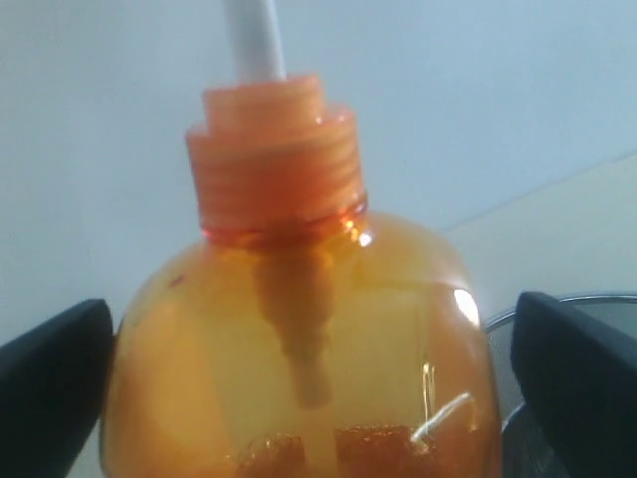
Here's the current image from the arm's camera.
- the spot at pixel (425,165) depth estimate: 52.1 cm.
- depth of the spot at pixel (480,61): 50.1 cm.
- the spot at pixel (450,182) camera distance: 54.5 cm.
